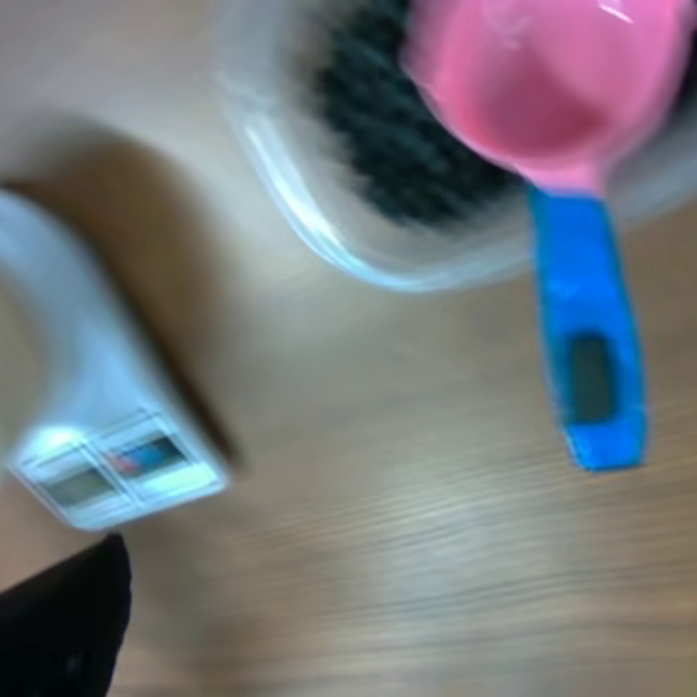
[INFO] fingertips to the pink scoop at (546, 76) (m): 0.153
